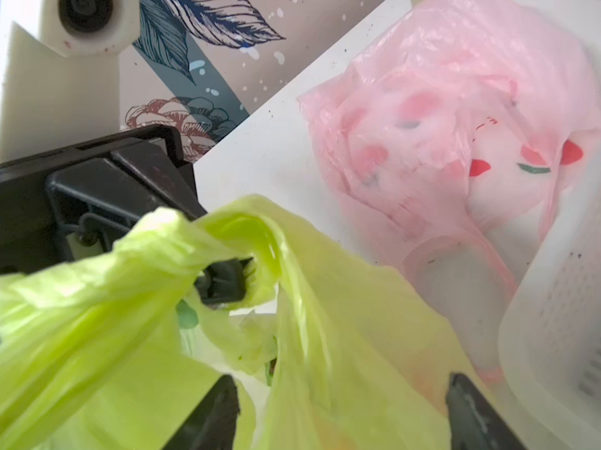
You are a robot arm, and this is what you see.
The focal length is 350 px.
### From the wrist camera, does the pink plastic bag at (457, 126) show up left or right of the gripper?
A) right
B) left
A) right

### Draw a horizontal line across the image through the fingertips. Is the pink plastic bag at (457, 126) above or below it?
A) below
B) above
B) above

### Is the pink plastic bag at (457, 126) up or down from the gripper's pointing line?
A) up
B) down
B) down

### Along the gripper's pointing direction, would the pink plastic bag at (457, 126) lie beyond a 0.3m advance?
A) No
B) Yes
B) Yes

